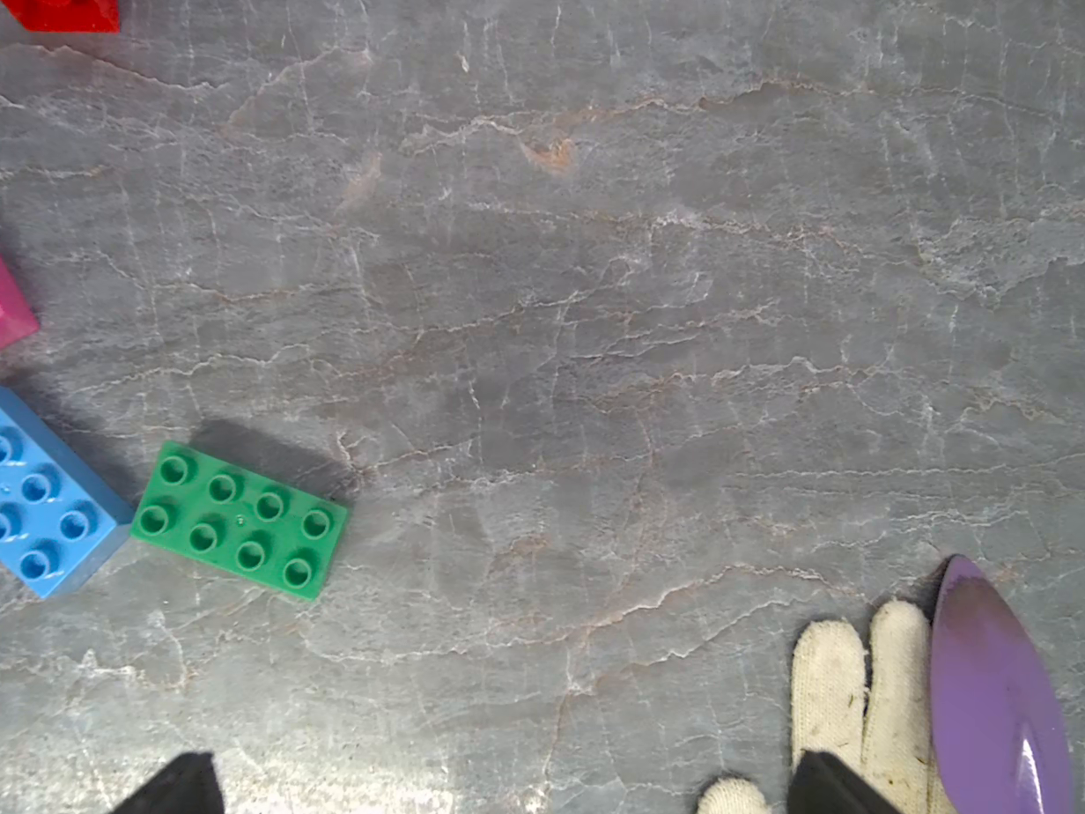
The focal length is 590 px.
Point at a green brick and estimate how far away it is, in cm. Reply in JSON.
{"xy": [222, 515], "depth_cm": 19.9}
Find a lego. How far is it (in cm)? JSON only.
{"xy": [22, 493], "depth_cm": 18.9}
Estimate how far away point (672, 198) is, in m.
0.247
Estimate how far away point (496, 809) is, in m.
0.225
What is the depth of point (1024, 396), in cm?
26.7
